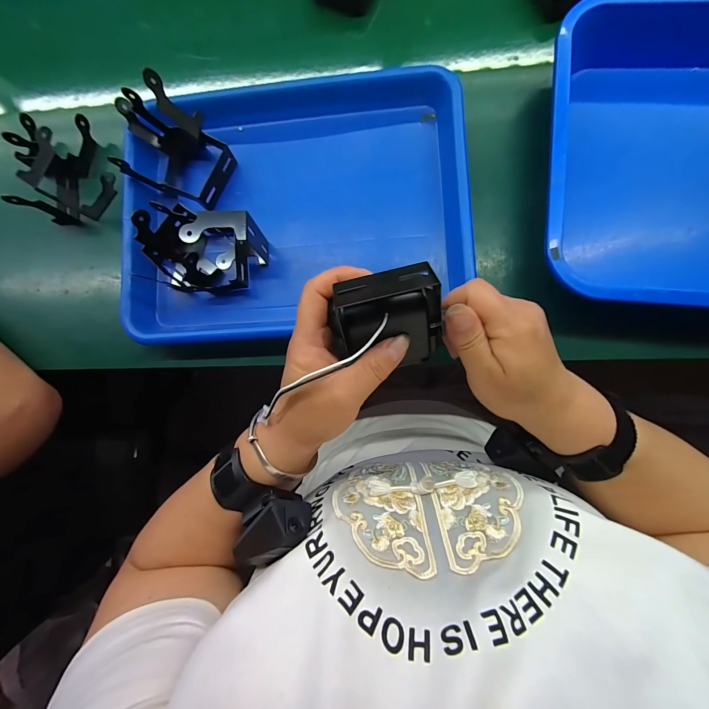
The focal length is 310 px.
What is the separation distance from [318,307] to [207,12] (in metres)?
0.443

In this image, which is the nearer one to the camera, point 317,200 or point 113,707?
point 113,707

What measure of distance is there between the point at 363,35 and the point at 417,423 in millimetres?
442

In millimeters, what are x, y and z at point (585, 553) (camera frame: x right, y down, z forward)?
(137, 117, 185)

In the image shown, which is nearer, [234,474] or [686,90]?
[234,474]

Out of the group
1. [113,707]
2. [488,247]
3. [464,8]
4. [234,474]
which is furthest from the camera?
[464,8]

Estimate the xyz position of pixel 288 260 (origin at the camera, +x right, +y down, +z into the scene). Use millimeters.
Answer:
(-66, -94, 313)

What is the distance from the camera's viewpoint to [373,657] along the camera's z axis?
148mm

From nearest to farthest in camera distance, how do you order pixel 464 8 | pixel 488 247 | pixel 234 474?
pixel 234 474 < pixel 488 247 < pixel 464 8

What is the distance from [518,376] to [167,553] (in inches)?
11.26

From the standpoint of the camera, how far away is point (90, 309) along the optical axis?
0.330 meters

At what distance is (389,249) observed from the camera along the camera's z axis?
0.305 metres

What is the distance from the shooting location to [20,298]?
13.28 inches

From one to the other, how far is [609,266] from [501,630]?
305 millimetres

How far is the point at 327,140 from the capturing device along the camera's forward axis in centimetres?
32.5

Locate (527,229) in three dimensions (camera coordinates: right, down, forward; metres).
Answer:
(0.167, -0.121, 0.302)

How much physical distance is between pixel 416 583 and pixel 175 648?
13.4 cm

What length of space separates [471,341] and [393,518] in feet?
0.418

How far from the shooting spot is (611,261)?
290 mm

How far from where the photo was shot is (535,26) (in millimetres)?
320

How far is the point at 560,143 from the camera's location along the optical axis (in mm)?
258

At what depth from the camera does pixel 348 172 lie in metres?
0.316

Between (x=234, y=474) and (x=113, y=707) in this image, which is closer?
(x=113, y=707)
